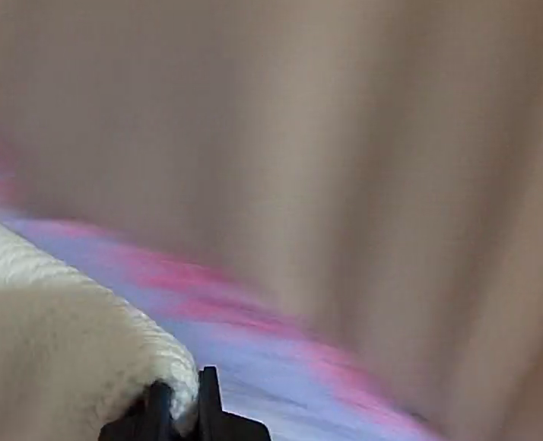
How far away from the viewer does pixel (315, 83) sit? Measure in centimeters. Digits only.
24.7
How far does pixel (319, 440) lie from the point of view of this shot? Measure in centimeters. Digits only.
34.0
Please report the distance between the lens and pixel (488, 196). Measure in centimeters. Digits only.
23.0
